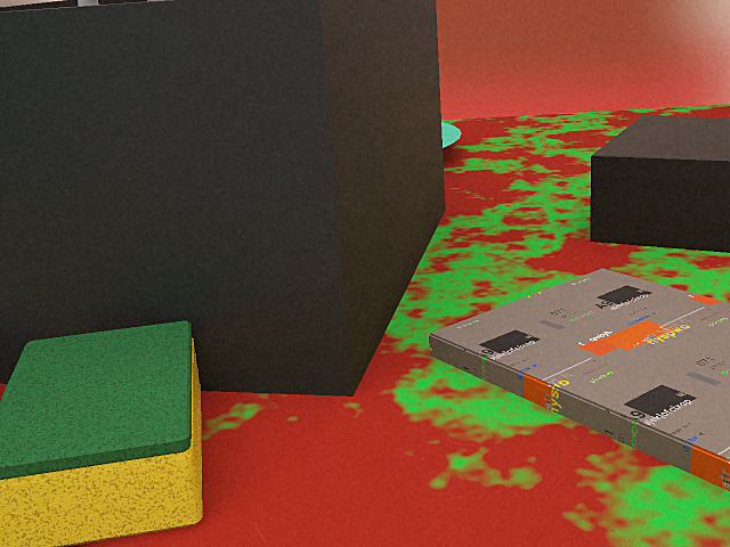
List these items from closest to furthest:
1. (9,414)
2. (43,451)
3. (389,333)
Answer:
(43,451) → (9,414) → (389,333)

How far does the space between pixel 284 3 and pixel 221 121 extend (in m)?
0.054

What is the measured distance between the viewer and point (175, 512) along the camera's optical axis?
305mm

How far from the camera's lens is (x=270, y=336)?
39.3 cm

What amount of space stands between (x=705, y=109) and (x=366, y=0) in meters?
0.671

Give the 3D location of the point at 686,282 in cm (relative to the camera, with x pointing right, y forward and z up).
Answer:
(17.6, 49.5, -0.5)

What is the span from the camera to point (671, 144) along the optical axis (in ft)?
1.860

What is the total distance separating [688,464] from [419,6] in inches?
13.40

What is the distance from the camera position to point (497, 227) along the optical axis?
618 mm

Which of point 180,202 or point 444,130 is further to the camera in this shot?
point 444,130

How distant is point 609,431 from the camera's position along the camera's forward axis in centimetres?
34.5

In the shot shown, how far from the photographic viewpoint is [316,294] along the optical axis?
38.1 cm

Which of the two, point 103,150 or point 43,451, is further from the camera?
point 103,150

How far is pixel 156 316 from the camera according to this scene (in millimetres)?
402

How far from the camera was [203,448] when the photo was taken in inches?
14.19

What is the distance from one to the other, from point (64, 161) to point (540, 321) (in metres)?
0.227

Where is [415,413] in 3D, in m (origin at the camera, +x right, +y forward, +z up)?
(0.021, 0.376, -0.058)
